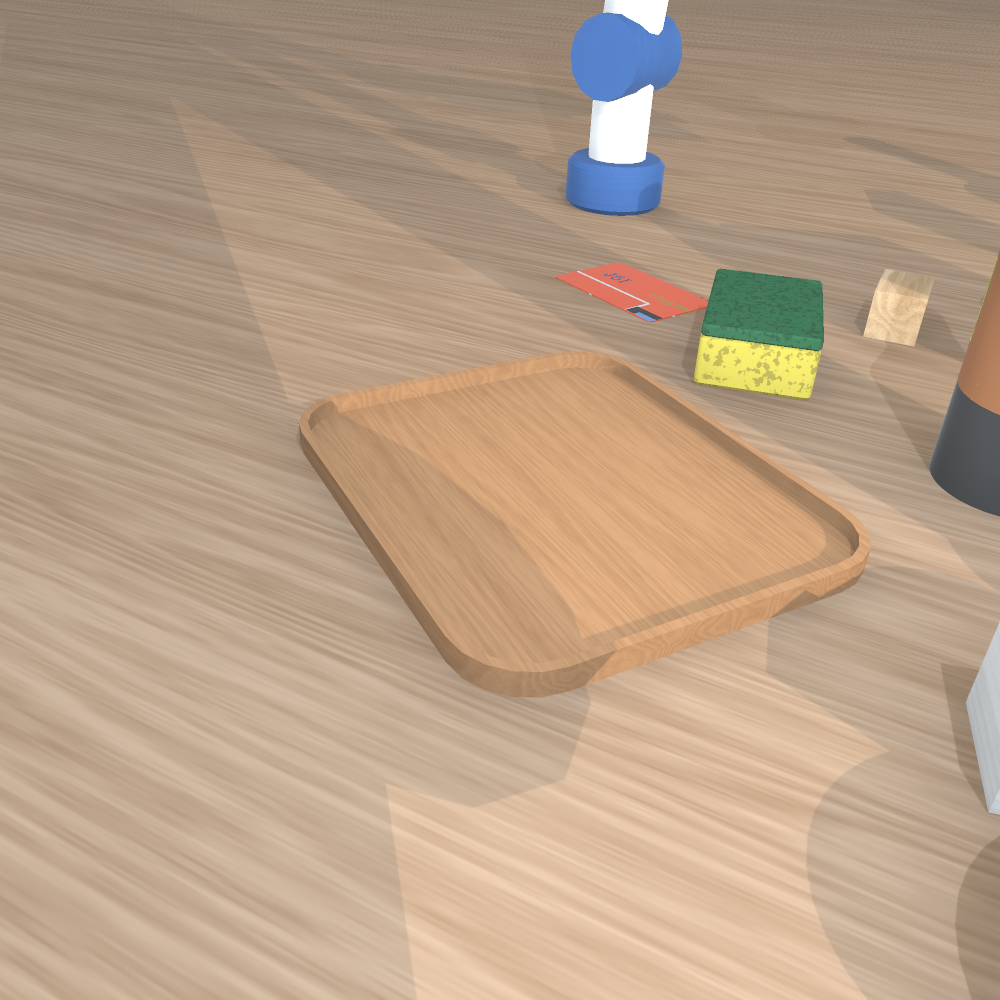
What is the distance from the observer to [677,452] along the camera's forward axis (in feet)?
1.29

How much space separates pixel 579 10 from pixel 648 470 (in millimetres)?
1942

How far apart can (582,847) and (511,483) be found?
0.543ft

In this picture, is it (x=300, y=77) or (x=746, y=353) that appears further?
(x=300, y=77)

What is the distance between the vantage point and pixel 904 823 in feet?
0.79

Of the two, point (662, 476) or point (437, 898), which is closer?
point (437, 898)

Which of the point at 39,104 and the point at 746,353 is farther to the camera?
the point at 39,104

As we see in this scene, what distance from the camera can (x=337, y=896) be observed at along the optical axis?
0.711 ft

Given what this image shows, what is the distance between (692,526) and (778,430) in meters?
0.10

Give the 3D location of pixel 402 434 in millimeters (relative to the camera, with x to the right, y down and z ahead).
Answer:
(-41, -28, 397)

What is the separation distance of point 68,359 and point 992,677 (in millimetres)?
416

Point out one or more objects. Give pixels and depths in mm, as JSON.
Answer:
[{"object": "sponge", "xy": [761, 334], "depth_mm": 433}, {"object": "card", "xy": [634, 291], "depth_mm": 560}]

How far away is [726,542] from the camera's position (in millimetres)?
338

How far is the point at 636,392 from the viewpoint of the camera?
439 mm

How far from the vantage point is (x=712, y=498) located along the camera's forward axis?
36.3cm

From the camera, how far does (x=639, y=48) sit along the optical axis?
2.074ft

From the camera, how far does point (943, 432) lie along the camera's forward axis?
15.03 inches

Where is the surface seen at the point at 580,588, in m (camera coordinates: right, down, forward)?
(0.027, 0.030, 0.312)
